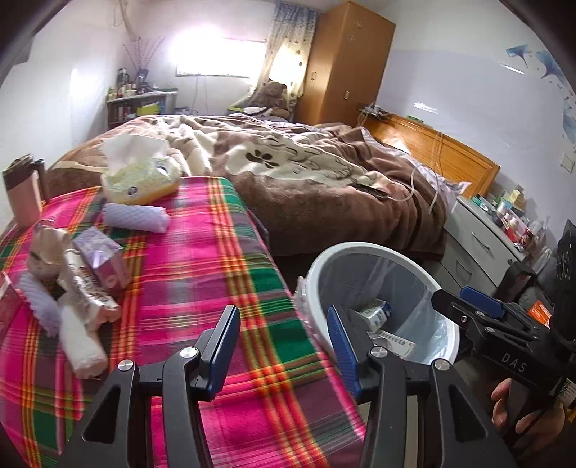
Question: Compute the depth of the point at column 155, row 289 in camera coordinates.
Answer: About 20.7 cm from the camera.

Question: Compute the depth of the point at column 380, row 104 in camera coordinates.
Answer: About 165.2 cm from the camera.

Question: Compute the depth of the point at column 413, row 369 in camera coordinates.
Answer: About 6.7 cm from the camera.

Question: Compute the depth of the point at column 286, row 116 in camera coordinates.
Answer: About 218.1 cm from the camera.

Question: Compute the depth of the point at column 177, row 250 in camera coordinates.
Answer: About 25.8 cm from the camera.

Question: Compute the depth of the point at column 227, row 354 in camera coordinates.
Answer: About 8.7 cm from the camera.

